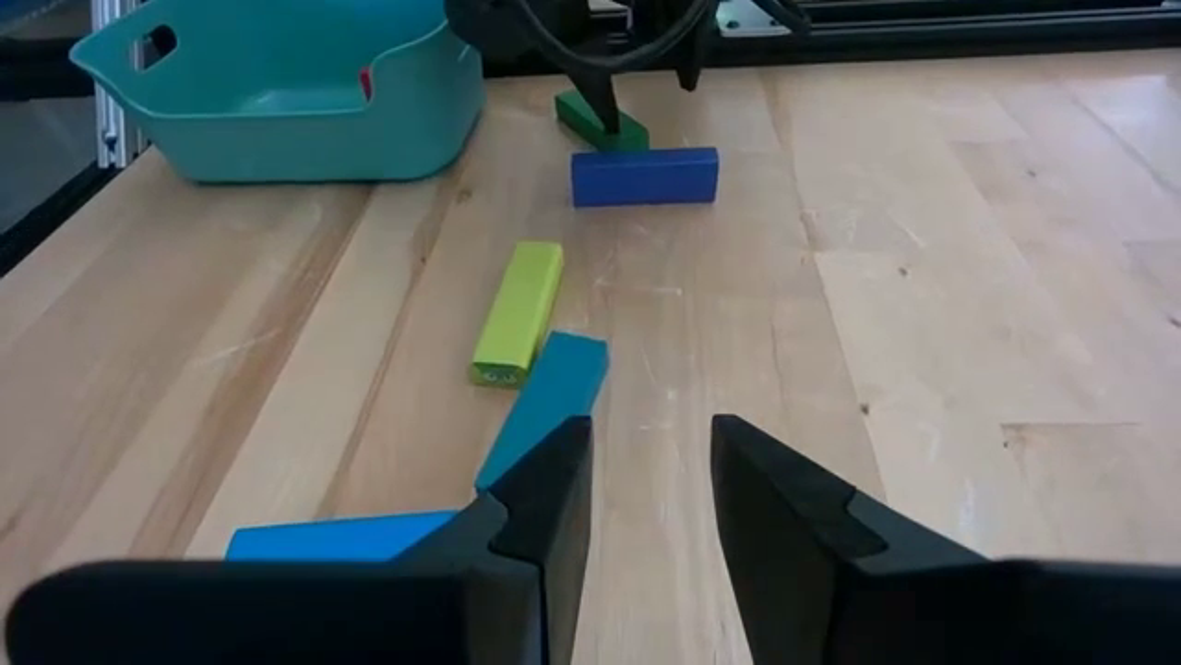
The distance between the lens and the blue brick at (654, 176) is 0.31 m.
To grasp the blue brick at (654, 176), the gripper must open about 0.03 m.
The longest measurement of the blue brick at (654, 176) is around 0.07 m.
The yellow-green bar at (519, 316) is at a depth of 0.25 m.
